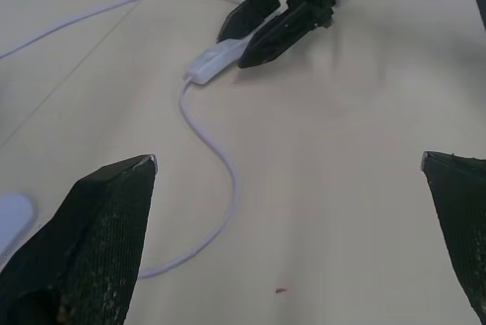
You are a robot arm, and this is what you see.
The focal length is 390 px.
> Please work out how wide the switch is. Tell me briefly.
Around 2.2 centimeters across.
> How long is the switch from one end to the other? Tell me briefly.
Around 7.5 centimeters long.
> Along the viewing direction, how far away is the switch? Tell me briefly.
Somewhere near 33.8 centimeters.
